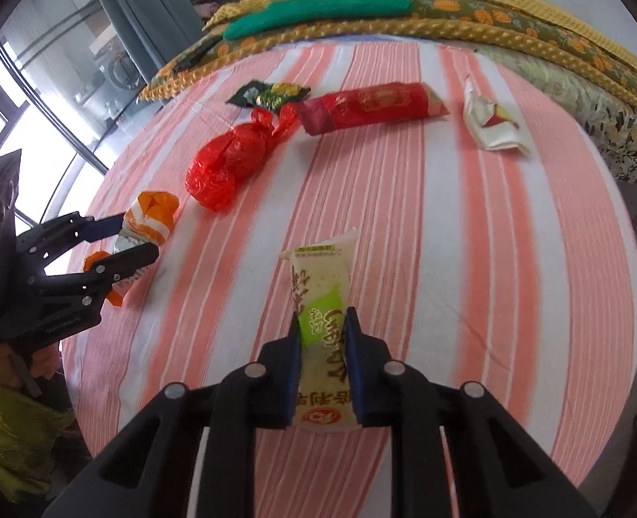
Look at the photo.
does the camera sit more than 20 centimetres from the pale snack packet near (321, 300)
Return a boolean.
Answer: False
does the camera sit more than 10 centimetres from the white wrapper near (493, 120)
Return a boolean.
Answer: True
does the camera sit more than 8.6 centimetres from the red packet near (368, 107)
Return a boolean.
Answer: True
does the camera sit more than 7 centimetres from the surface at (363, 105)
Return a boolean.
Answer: True
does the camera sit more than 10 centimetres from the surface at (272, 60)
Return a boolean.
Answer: True
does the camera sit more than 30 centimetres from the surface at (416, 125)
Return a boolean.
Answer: False
